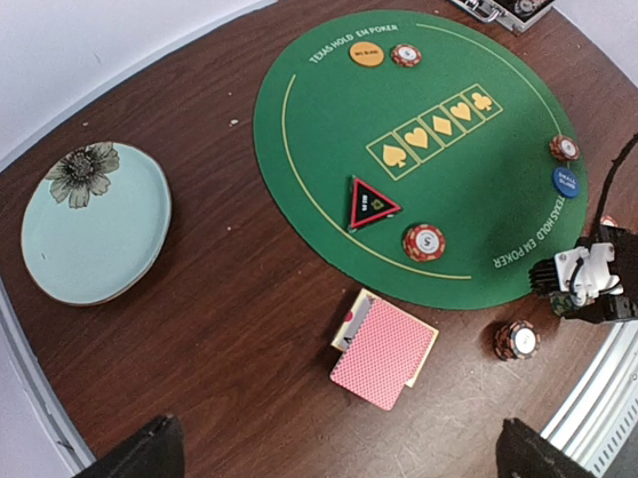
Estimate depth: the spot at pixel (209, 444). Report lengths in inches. 13.2
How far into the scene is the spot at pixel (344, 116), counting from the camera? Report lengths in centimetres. 46.9
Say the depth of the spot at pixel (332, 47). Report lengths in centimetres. 51.2
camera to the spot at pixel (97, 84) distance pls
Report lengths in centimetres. 47.1
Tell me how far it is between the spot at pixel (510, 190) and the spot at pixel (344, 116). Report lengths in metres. 0.235
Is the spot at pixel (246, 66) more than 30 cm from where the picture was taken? Yep
